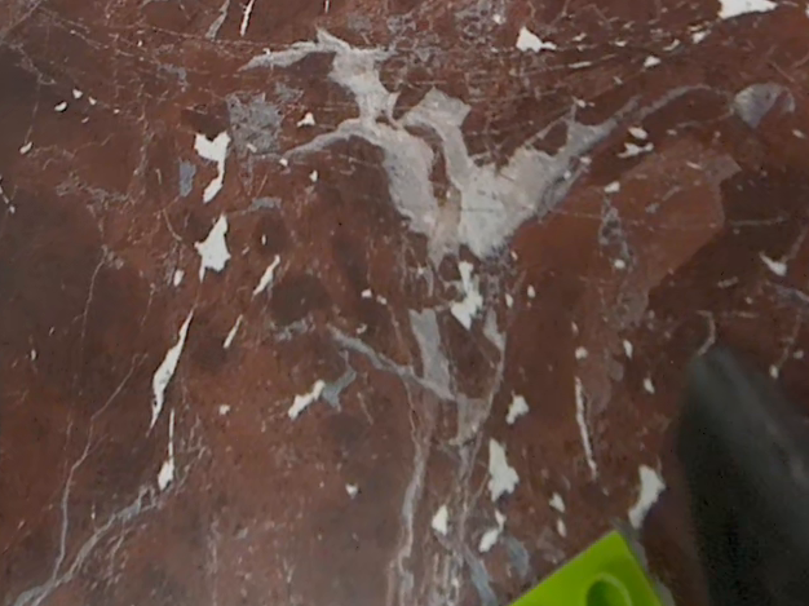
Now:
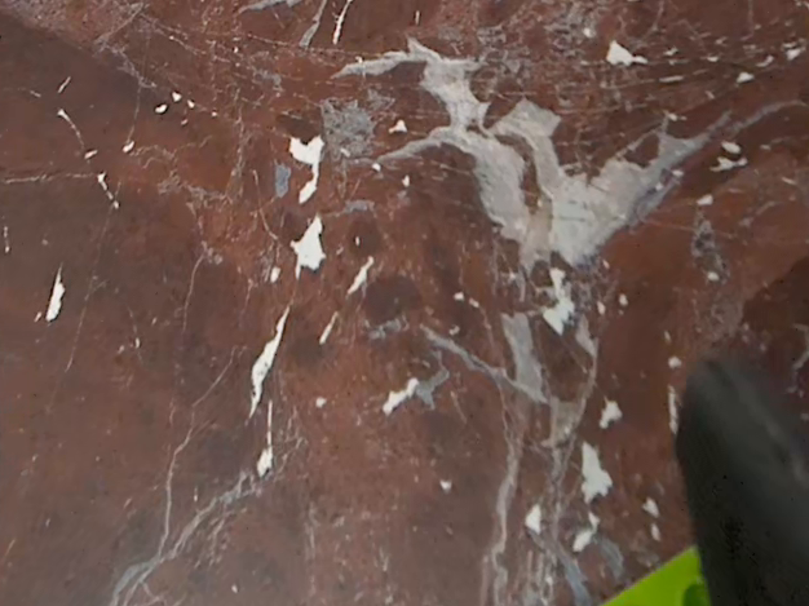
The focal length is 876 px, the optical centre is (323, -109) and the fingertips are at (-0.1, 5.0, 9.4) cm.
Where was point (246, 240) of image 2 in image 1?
[148, 243]
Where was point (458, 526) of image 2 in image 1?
[363, 531]
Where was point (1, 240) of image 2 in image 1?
out of view
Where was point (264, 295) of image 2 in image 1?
[166, 300]
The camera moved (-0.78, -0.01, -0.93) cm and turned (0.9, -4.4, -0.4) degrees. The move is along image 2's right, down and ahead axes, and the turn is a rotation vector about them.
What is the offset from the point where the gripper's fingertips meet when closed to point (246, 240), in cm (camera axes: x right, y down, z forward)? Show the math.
In image 1: (148, 243)
Lens distortion: small
With the camera's turn undone = (148, 243) rotated by (-0.9, 4.4, 0.4) degrees = (214, 254)
Shift in x = 214 - 246 = -32 px
Pixels from centre = 214 - 323 = -109 px
Depth = (focal length * move right - pixels from centre * move ahead) / shift = (876 * (-0.78) - (-109) * (-0.93)) / (-32) = (-683.28 - 101.37) / (-32) = -784.65 / (-32) = 24.5 cm
Right of the camera: about -2.2 cm
Down from the camera: about 9.1 cm
From the fingertips = (right, down, depth) - fingertips = (-2.2, 9.1, 24.5) - (-0.1, 5.0, 9.4) = (-2.1, 4.1, 15.1) cm
Between the fingers? no
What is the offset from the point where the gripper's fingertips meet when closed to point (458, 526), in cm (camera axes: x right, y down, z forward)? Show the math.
In image 1: (363, 531)
Lens distortion: small
With the camera's turn undone = (363, 531) rotated by (-0.9, 4.4, 0.4) degrees = (427, 557)
Shift in x = 427 - 458 = -31 px
Pixels from centre = 427 - 323 = 104 px
Depth = (focal length * move right - pixels from centre * move ahead) / shift = (876 * (-0.78) - 104 * (-0.93)) / (-31) = (-683.28 - (-96.72)) / (-31) = -586.56 / (-31) = 18.9 cm
Right of the camera: about 2.9 cm
Down from the camera: about 12.8 cm
From the fingertips = (right, down, depth) - fingertips = (2.9, 12.8, 18.9) - (-0.1, 5.0, 9.4) = (3.0, 7.8, 9.5) cm
Between the fingers? no
